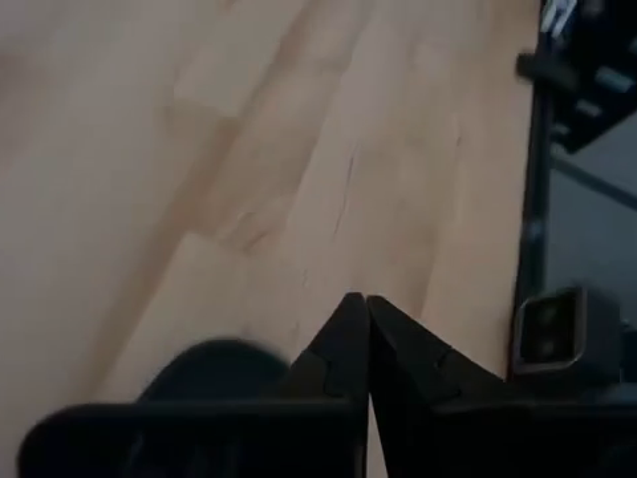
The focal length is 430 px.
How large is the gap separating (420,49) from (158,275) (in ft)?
0.876

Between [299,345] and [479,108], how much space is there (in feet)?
0.779

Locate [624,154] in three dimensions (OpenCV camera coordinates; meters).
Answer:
(1.294, -0.356, 1.781)

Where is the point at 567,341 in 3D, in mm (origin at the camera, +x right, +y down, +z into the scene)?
(125, 51, 211)

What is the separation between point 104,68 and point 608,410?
29.2 cm

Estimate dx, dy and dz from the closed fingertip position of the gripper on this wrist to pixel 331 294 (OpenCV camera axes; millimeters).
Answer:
(-5, 10, 126)

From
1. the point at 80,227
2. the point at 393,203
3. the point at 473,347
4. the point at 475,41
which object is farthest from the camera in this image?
the point at 475,41

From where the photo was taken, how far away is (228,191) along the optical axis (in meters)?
0.245

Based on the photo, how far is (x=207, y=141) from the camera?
254 millimetres

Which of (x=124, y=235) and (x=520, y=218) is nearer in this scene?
(x=124, y=235)

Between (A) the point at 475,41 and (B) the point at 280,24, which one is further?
(A) the point at 475,41

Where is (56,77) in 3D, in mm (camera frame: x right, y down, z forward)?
(-149, -92, 245)

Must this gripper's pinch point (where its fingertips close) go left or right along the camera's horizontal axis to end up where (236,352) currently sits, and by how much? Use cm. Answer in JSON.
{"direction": "left", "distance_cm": 4.7}

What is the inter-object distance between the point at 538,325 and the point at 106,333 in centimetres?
22.3

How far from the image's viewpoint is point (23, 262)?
0.200 m

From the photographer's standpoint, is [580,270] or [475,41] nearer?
[475,41]

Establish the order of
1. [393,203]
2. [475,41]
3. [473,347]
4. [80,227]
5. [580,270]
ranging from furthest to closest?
1. [580,270]
2. [475,41]
3. [393,203]
4. [473,347]
5. [80,227]

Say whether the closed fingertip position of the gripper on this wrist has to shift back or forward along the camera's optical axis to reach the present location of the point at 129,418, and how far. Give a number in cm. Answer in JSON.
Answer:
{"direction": "back", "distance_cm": 7.4}

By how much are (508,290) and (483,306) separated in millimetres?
25

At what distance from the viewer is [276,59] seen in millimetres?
296

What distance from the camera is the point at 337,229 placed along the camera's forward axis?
25.4cm

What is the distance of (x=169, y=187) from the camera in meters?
0.236

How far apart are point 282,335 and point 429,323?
0.086 m

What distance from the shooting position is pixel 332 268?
0.795ft

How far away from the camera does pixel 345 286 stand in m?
0.240

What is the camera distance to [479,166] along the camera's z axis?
0.308 m

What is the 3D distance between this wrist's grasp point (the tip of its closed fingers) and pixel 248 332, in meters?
0.119
